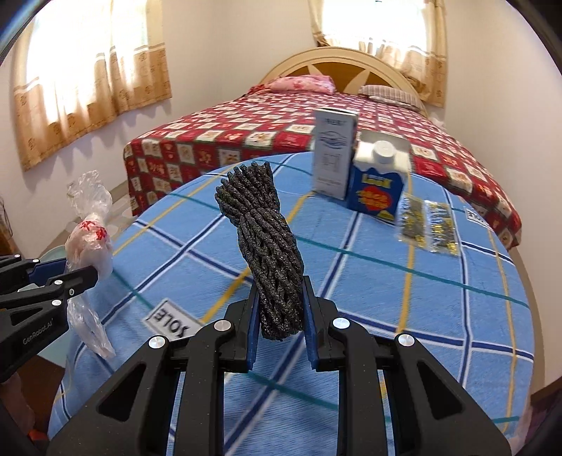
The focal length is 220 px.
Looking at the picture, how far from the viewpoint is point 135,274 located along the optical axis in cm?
19.7

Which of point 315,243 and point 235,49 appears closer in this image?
point 315,243

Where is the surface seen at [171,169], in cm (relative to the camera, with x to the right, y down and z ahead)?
(-43.1, -24.7, 78.4)

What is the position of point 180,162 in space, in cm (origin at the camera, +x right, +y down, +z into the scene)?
(-37.3, -25.8, 74.0)

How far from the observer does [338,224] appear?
0.261 meters

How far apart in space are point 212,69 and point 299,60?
1.073m

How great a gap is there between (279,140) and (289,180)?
26.9cm

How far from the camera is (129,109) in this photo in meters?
1.226

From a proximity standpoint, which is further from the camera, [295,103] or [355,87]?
[355,87]

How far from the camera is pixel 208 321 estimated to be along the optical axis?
170mm

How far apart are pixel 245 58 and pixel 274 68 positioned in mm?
435

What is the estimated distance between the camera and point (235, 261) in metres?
0.223

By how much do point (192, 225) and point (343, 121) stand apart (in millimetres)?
233

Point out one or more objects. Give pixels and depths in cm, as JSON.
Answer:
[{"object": "white carton", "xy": [334, 154], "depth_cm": 27.5}, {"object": "blue carton", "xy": [379, 186], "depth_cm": 25.6}, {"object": "plastic bag", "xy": [91, 239], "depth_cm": 12.5}]

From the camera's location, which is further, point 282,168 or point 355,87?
point 355,87

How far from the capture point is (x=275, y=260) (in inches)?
4.40

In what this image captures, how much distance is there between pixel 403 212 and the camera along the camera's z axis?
274 millimetres

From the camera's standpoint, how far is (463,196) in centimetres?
39.7
